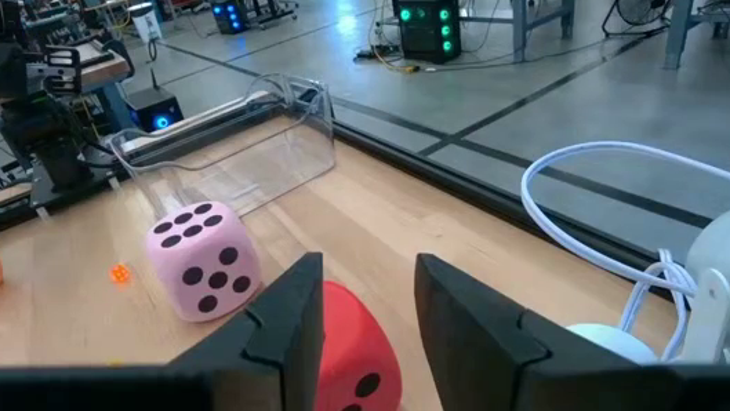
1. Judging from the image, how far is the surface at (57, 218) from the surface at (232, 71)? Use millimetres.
Estimated: 3677 millimetres.
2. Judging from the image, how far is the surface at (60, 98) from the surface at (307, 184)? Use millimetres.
Estimated: 384 millimetres.
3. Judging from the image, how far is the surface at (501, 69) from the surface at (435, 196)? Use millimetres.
Estimated: 2992 millimetres.
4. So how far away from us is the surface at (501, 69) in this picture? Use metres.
I'd say 3.191 metres.
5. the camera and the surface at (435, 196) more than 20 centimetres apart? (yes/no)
yes
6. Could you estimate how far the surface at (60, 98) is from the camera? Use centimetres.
Depth: 60.1 centimetres.
